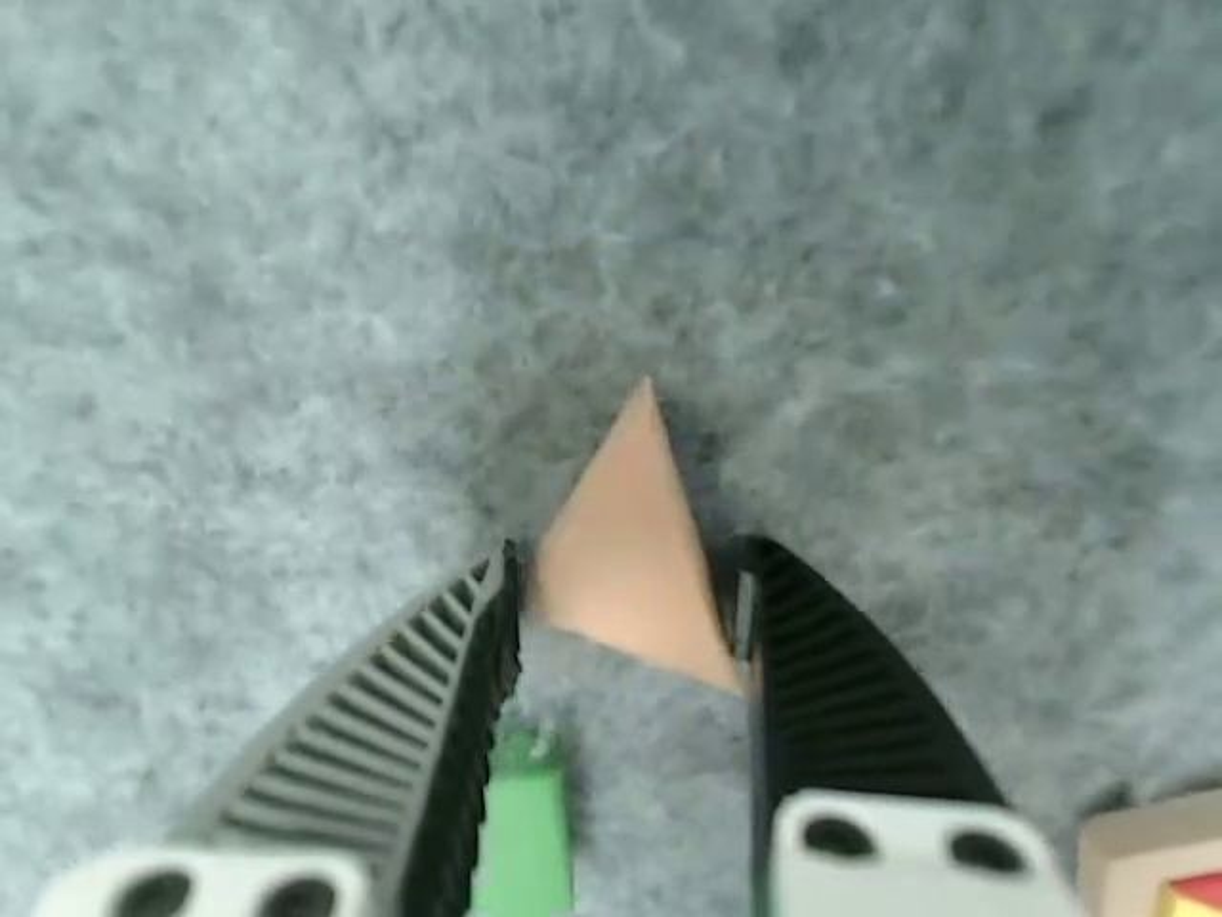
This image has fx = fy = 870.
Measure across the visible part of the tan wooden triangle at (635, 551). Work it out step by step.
Real span ≈ 2.5 cm
Edges: (531, 582), (698, 533)
Span in the image = √((698 − 531)² + (582 − 533)²) = 174 px
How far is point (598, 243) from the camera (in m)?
0.106
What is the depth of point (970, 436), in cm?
11.9
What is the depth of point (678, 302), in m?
0.110
